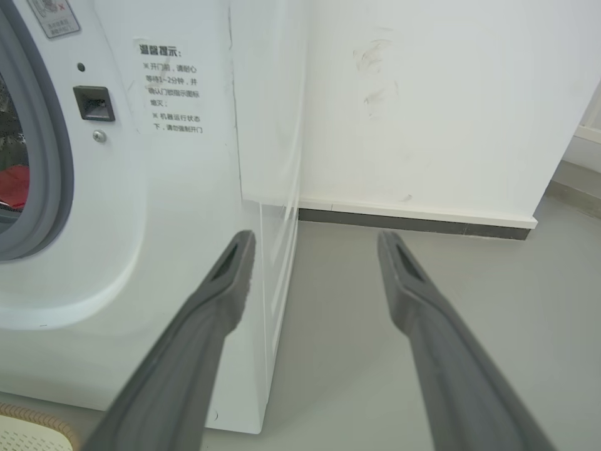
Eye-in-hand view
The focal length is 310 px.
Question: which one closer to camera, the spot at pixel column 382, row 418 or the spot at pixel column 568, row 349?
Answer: the spot at pixel column 382, row 418

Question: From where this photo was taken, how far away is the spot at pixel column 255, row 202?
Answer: 263mm

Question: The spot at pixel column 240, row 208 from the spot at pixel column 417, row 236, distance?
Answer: 781mm

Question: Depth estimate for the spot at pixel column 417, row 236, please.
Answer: 901mm

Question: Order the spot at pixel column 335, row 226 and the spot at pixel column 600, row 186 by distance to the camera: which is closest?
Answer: the spot at pixel column 335, row 226

